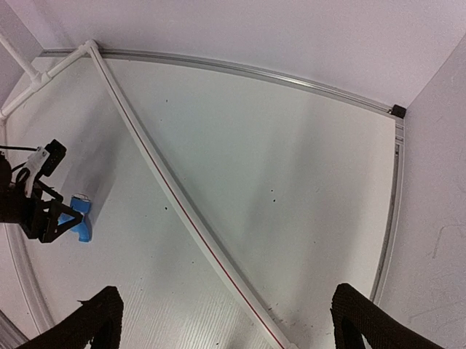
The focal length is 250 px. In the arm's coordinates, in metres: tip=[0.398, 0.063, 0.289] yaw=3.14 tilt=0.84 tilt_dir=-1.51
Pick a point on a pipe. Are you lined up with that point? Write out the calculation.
Pipe: at (226, 270)
Spot straight below the gripper: (243, 278)
Gap right in the image ≈ -0.026 m
Gap up in the image ≈ 0.012 m
Image right, in the arm's axes = (cos(yaw), sin(yaw)) = (cos(3.14), sin(3.14)) = (-1.000, 0.002)
Image up, in the arm's axes = (-sin(yaw), cos(yaw)) = (-0.002, -1.000)
Move = gap right × image right + gap up × image up = -0.026 × (-1.000, 0.002) + 0.012 × (-0.002, -1.000) = (0.026, -0.012) m
Target = tip + move = (0.398, 0.063) + (0.026, -0.012) = (0.424, 0.051) m
Distance to move = √(0.026² + (-0.012)²) = 0.029 m
Lined up (within 0.02 m)? 0.029 ≥ 0.02, so no
